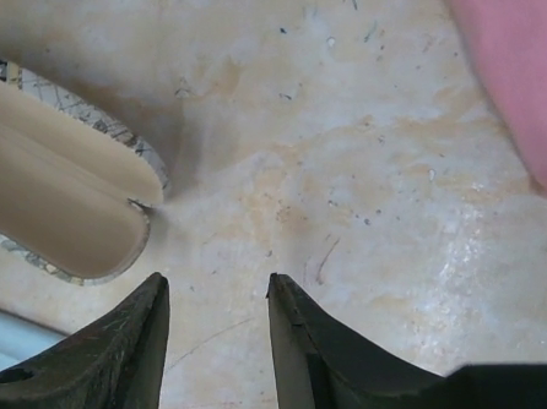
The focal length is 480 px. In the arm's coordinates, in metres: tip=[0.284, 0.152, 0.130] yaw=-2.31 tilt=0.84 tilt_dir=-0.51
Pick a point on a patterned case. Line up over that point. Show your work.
Patterned case: at (5, 71)
Where the gripper would land: (277, 241)
Gap right in the picture ≈ -0.126 m
Gap up in the picture ≈ 0.085 m
Picture right, in the arm's axes = (cos(yaw), sin(yaw)) = (cos(-2.31), sin(-2.31)) = (-0.674, -0.739)
Picture up, in the arm's axes = (-sin(yaw), cos(yaw)) = (0.739, -0.674)
Move = gap right × picture right + gap up × picture up = -0.126 × (-0.674, -0.739) + 0.085 × (0.739, -0.674) = (0.148, 0.036) m
Target = tip + move = (0.284, 0.152) + (0.148, 0.036) = (0.432, 0.188) m
Distance to move = √(0.148² + 0.036²) = 0.152 m
Lined up already (within 0.02 m)? 0.152 ≥ 0.02, so no
